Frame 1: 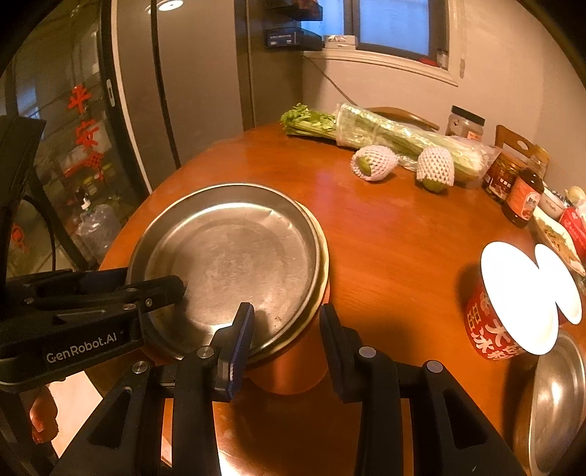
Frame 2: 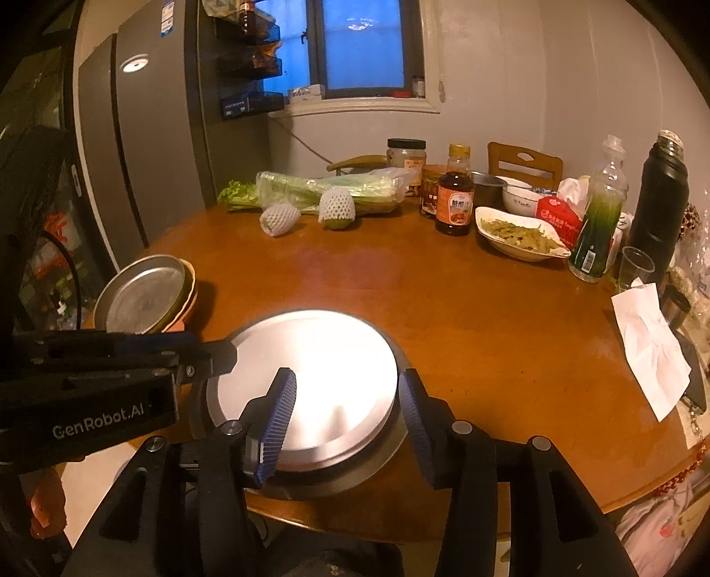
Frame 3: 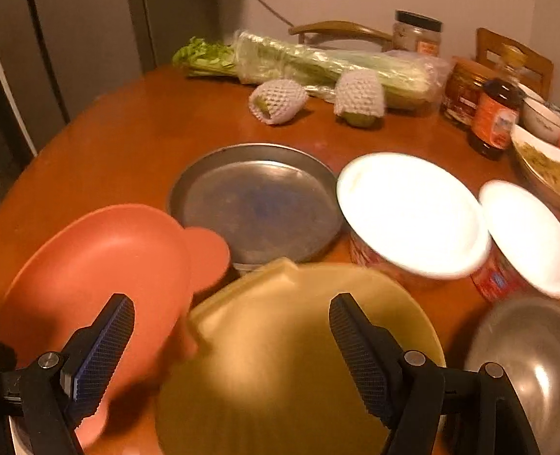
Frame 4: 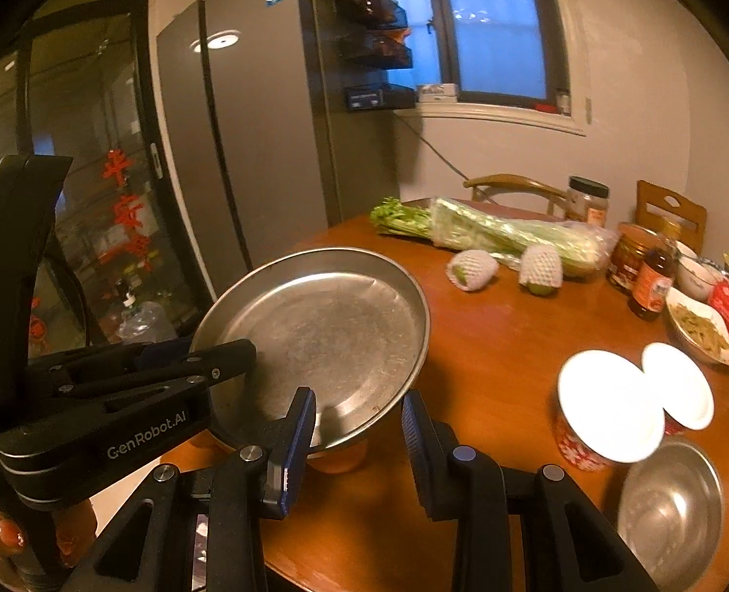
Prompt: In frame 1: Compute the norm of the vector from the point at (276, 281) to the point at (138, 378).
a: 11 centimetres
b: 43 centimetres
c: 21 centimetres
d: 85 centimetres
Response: a

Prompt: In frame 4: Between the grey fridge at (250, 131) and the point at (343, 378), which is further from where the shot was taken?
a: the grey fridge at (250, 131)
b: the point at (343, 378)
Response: a

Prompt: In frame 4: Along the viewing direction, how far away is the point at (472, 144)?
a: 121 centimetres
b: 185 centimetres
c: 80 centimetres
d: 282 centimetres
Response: a

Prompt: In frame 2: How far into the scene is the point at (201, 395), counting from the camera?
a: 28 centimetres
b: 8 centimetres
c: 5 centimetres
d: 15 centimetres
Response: d

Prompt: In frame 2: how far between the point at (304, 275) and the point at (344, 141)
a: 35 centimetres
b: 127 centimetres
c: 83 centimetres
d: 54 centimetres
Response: b

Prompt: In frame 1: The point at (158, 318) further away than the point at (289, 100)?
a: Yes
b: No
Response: b

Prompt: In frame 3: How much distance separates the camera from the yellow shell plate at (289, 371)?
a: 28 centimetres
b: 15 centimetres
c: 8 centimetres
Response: b

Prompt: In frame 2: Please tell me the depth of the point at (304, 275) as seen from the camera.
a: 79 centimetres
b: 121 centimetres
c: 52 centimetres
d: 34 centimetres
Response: d

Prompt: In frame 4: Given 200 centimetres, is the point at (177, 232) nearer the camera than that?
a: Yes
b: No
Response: a

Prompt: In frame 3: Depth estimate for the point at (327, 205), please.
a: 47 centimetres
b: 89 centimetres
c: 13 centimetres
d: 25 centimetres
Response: d

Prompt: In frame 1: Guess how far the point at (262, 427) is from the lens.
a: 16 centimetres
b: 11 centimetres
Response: b

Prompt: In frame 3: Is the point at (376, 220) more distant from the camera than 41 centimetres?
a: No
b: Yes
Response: a

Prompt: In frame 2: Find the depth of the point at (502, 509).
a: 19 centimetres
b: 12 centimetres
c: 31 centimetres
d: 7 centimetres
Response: b

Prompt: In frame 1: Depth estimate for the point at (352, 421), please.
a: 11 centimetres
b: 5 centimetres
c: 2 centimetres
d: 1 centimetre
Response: a

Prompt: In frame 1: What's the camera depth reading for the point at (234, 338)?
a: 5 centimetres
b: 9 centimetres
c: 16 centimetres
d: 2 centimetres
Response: b

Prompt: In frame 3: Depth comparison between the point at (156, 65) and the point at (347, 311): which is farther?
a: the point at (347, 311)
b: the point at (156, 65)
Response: b

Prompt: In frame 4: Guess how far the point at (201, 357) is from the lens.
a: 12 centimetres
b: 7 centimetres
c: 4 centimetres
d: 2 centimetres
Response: a

